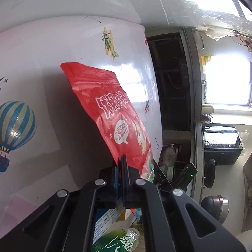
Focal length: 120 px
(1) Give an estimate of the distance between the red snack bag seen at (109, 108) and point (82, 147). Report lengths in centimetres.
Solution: 6.4 cm
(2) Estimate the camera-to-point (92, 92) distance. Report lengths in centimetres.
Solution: 11.3 cm
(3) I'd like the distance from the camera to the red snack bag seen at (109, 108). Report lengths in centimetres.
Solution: 12.6 cm
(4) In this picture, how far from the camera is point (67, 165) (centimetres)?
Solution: 12.5 cm
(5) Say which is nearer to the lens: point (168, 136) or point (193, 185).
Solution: point (193, 185)
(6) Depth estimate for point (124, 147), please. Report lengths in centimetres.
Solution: 13.2 cm
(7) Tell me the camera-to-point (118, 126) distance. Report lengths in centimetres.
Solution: 12.9 cm
